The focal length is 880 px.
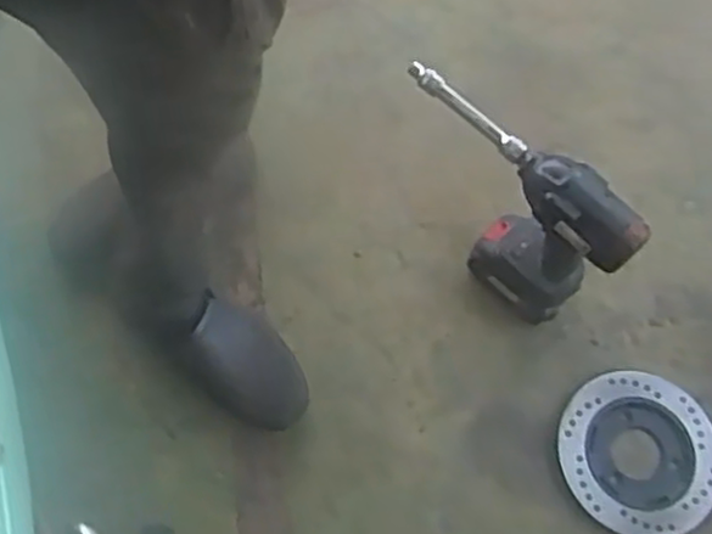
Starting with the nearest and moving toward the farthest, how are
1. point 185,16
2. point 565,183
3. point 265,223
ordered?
1. point 185,16
2. point 565,183
3. point 265,223

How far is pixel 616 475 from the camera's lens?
39.42 inches

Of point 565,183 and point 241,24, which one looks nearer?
point 241,24

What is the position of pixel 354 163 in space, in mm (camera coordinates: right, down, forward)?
(-2, -130, 1094)

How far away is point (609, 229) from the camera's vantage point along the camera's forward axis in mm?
809

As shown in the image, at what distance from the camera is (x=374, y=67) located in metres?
1.14

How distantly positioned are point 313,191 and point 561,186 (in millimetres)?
354

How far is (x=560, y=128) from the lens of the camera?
110.2 cm

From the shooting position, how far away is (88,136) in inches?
42.30

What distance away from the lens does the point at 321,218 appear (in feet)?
3.50

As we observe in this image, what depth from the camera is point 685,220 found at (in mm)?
1073

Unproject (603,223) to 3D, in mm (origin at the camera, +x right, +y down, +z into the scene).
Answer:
(221, -40, 809)

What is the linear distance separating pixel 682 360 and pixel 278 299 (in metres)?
0.47

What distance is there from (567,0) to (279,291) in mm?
556

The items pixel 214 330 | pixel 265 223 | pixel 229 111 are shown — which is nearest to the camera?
pixel 229 111

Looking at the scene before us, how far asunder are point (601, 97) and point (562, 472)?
465mm

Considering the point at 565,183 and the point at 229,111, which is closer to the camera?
the point at 229,111

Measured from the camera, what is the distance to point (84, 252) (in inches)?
42.00

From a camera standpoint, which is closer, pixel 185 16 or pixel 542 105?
pixel 185 16

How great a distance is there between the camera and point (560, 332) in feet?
3.43

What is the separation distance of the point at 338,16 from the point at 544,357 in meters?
0.51

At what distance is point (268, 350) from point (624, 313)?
1.386 ft

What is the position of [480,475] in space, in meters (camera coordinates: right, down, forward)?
(0.135, 0.228, 0.993)
